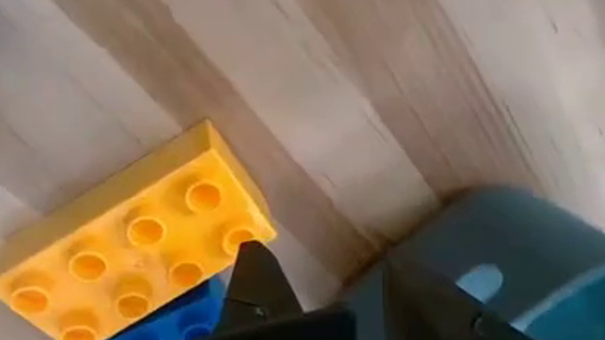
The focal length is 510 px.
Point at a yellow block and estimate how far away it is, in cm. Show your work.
Pixel: (129, 256)
Edges: (92, 190), (163, 305)
Apparent span = √((163 - 92)² + (305 - 190)²) = 135 px
Physical span ≈ 3.5 cm
Depth = focal length × physical span / apparent span = 510 × 3.5 / 135 = 13.2 cm
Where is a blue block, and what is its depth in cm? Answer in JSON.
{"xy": [170, 323], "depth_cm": 14.1}
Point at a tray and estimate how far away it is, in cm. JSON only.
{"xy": [538, 307], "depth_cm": 12.1}
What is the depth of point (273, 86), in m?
0.137
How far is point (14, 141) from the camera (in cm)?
12.4
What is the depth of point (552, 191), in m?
0.185
